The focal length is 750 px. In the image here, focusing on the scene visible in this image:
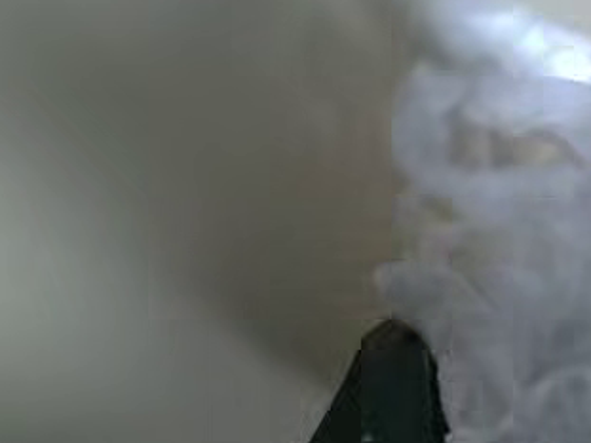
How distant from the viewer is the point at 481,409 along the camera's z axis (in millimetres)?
63

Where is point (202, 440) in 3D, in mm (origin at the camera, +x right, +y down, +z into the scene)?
(-13, 30, 103)

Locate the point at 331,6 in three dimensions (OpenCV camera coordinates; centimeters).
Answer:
(0.7, -3.7, 13.3)

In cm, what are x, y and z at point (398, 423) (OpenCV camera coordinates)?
(0.9, 1.7, 6.2)

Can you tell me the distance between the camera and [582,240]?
6.7 centimetres

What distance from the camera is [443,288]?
71 mm

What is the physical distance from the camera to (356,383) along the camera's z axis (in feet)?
0.223

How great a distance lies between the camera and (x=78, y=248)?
105 mm

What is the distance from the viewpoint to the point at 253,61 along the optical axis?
123mm

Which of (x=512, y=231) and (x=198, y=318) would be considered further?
(x=198, y=318)

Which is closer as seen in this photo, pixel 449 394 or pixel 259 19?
pixel 449 394

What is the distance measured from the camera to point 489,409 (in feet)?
0.205

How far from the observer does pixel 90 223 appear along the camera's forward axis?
106mm

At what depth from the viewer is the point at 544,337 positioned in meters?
0.064

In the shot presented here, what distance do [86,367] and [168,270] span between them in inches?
0.69

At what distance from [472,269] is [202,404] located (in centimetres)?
5.0

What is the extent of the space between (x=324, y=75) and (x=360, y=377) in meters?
0.071

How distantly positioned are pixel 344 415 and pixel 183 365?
0.149 ft

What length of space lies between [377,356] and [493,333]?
0.012 m

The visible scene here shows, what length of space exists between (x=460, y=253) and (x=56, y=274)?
5.6 cm
